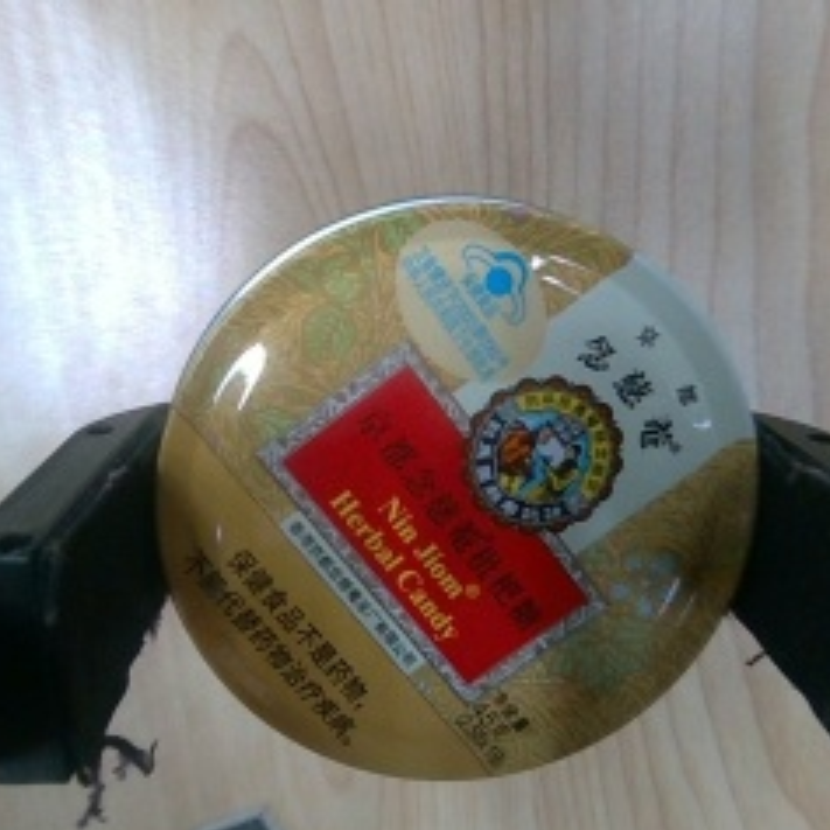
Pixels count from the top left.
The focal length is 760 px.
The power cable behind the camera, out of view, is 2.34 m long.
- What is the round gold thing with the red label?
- A herbal candy tin
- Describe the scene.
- A round, gold Nin Jiom Herbal Candy tin with a red label is between two black gripper fingers. Behind it is a pale wood-grain surface with a bright patch of light at the upper left.
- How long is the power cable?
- The power cable is 2.34 m long.
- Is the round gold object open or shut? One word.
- Shut
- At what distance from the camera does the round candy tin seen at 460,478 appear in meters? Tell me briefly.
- Maybe 0.083 metres.
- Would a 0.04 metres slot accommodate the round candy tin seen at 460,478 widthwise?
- no
